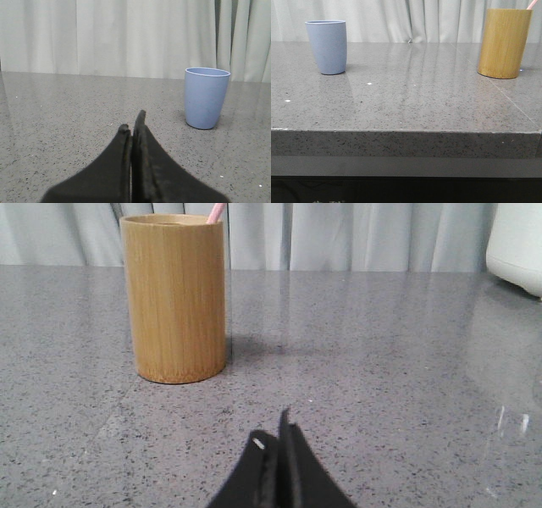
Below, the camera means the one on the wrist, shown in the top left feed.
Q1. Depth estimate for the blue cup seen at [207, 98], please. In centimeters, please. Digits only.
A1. 36.2

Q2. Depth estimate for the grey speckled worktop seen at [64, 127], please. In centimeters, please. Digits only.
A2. 37.7

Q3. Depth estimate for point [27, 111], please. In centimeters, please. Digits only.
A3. 44.4

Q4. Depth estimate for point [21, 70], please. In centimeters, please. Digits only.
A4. 79.8

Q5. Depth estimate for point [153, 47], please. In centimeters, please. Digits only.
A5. 76.6

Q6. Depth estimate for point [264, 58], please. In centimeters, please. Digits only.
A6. 77.8

